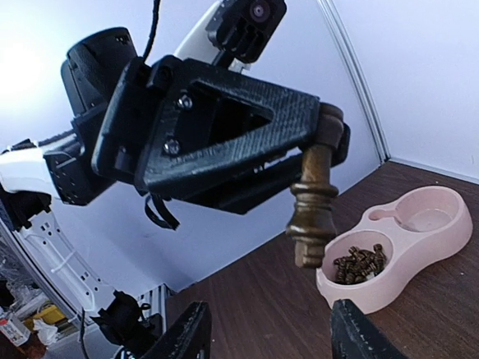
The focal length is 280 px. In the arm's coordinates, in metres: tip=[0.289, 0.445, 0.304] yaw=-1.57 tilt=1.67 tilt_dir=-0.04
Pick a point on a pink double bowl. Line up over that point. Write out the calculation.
Pink double bowl: at (415, 244)
Going straight down, the gripper lands: below the picture
Gap right in the picture ≈ 0.139 m
Gap up in the picture ≈ 0.251 m
Picture right, in the arm's axes = (cos(yaw), sin(yaw)) = (cos(-1.57), sin(-1.57)) = (0.001, -1.000)
Picture up, in the arm's axes = (-sin(yaw), cos(yaw)) = (1.000, 0.001)
Move = gap right × picture right + gap up × picture up = 0.139 × (0.001, -1.000) + 0.251 × (1.000, 0.001) = (0.251, -0.139) m
Goal = tip + move = (0.289, 0.445) + (0.251, -0.139) = (0.540, 0.306) m
Distance to move = √(0.251² + (-0.139)²) = 0.287 m
Lined up already (within 0.02 m)? 0.287 ≥ 0.02, so no
